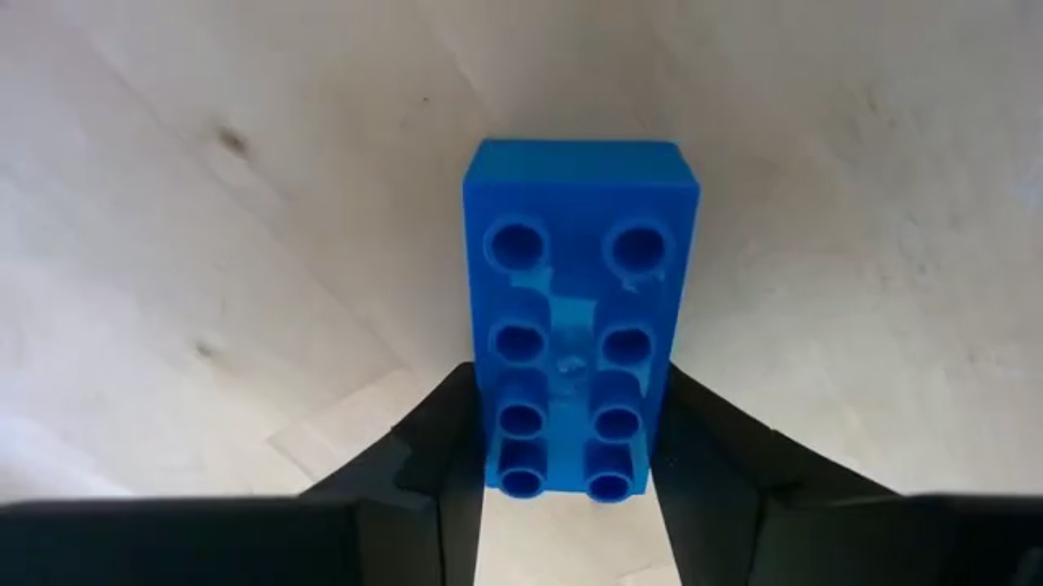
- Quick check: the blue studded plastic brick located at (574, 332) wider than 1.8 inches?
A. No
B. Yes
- A
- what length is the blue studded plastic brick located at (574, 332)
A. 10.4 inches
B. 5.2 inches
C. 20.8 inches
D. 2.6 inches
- D
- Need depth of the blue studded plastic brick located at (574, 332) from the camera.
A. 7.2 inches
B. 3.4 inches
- B
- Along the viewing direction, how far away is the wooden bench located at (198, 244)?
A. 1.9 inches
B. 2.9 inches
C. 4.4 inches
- C
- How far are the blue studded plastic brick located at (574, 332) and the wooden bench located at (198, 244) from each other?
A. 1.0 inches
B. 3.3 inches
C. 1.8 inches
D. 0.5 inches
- B
